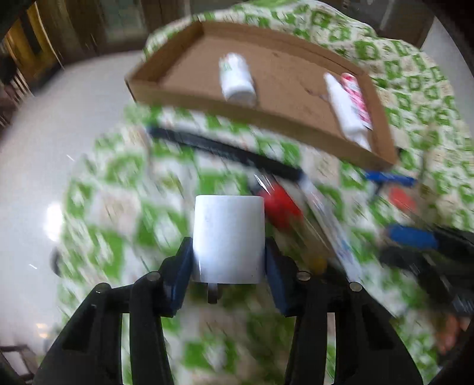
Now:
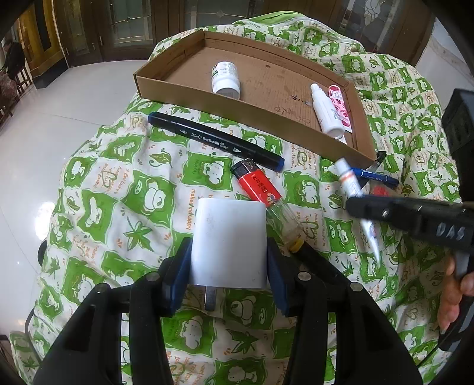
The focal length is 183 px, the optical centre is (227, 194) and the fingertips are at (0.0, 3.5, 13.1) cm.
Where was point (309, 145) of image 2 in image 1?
[328, 148]
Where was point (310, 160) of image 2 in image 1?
[329, 166]
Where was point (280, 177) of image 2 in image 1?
[299, 190]
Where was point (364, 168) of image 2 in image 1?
[384, 172]
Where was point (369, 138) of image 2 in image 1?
[389, 137]
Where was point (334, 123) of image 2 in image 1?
[353, 122]
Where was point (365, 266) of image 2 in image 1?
[383, 274]
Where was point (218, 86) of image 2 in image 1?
[227, 84]
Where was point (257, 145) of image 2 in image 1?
[274, 157]
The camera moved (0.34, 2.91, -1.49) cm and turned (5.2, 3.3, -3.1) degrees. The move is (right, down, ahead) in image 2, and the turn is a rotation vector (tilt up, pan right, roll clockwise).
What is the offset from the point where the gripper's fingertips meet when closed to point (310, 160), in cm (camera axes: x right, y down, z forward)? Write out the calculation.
In image 1: (329, 166)
Lens distortion: large, but it has little effect on this depth
With the camera's turn undone = (329, 166) rotated by (-5.2, -3.3, 3.1) degrees = (316, 188)
Disparity in y = 188 - 160 = 28 px
Pixels from centre = 188 - 194 = -6 px
Depth = (focal length × move down - pixels from centre × move ahead) / disparity = (183 × 2.91 - (-6) × (-1.49)) / 28 = (532.53 - 8.94) / 28 = 523.59 / 28 = 18.7 cm
Right of the camera ≈ 9.3 cm
Down from the camera ≈ -3.8 cm
Offset = (right, down, depth) - fingertips = (9.3, -3.8, 18.7) - (0.0, 3.5, 13.1) = (9.3, -7.3, 5.6) cm
Between the fingers? no
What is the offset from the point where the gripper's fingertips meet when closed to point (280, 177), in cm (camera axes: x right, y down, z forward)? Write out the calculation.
In image 1: (299, 190)
Lens distortion: small
With the camera's turn undone = (299, 190) rotated by (-5.2, -3.3, 3.1) degrees = (287, 210)
Disparity in y = 210 - 177 = 33 px
Pixels from centre = 210 - 194 = 16 px
Depth = (focal length × move down - pixels from centre × move ahead) / disparity = (183 × 2.91 - 16 × (-1.49)) / 33 = (532.53 - (-23.84)) / 33 = 556.37 / 33 = 16.9 cm
Right of the camera = (x - centre x) × depth / focal length = (280 - 227) × 16.9 / 183 = 4.9 cm
Down from the camera = (y - centre y) × depth / focal length = (177 - 194) × 16.9 / 183 = -1.6 cm
Offset = (right, down, depth) - fingertips = (4.9, -1.6, 16.9) - (0.0, 3.5, 13.1) = (4.9, -5.1, 3.8) cm
Between the fingers? no
